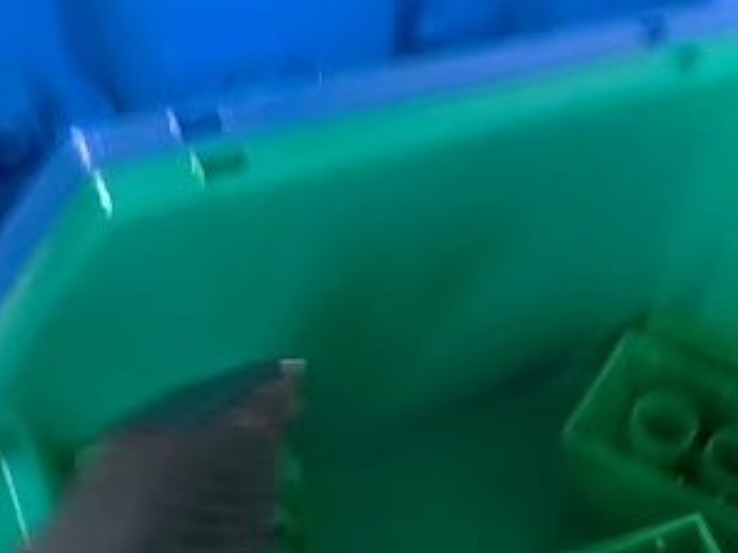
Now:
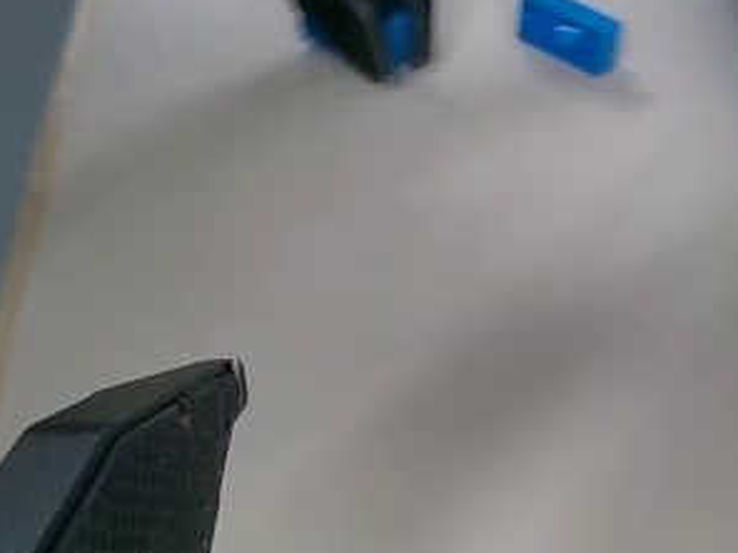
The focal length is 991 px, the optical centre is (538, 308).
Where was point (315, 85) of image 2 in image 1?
out of view
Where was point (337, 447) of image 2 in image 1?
out of view
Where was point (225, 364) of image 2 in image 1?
on the gripper
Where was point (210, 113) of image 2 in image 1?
out of view
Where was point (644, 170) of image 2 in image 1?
out of view
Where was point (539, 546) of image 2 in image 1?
out of view
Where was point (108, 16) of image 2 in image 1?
out of view
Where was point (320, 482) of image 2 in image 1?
out of view
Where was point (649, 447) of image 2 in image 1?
out of view
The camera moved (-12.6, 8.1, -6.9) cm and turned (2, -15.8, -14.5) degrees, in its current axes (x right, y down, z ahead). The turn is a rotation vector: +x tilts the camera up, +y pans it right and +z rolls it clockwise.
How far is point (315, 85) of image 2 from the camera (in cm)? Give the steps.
Same point in image 1: out of view, so can't triangulate
Depth by eye ≈ 26.3 cm
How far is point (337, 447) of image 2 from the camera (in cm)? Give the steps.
Same point in image 1: out of view, so can't triangulate
Depth by eye ≈ 18.5 cm
